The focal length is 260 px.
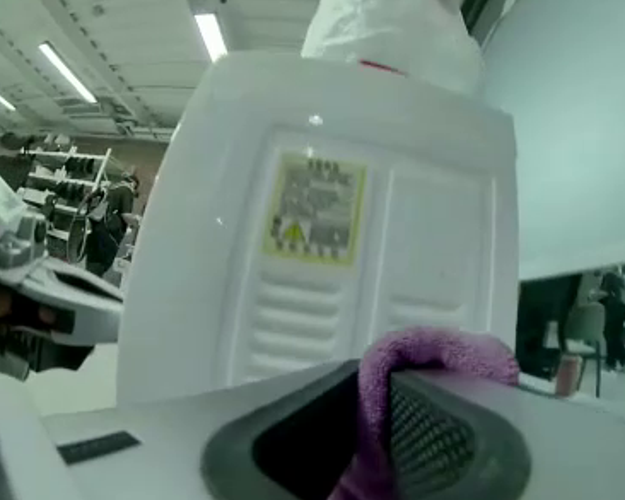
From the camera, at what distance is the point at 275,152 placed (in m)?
0.173

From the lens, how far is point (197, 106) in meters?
0.183

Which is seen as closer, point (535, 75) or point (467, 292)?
point (467, 292)

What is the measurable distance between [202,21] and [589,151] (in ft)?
8.686

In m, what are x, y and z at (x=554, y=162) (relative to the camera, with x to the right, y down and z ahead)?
(0.668, -0.244, 0.498)

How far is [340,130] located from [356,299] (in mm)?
117

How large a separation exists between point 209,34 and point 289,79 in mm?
2517

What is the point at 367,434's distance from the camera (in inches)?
3.78

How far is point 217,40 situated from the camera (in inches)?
73.58

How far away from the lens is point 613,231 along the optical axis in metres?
0.302

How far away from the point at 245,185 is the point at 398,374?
0.144m

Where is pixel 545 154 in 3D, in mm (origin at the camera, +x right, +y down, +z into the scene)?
(679, -285, 534)

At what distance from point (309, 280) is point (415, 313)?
7.0 centimetres

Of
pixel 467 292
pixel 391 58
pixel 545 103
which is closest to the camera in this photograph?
pixel 467 292

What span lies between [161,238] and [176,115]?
4524 millimetres

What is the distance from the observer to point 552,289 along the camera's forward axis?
112.3 centimetres

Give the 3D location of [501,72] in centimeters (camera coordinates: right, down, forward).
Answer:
(78.8, -79.1, 77.9)

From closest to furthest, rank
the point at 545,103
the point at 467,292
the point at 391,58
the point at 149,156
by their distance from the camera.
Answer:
the point at 467,292, the point at 391,58, the point at 545,103, the point at 149,156

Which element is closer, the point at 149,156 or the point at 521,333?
the point at 521,333

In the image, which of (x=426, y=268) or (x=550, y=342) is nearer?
(x=426, y=268)

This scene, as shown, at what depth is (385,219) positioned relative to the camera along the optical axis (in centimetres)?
16.2

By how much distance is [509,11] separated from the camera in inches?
25.82

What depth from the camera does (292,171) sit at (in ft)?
0.559
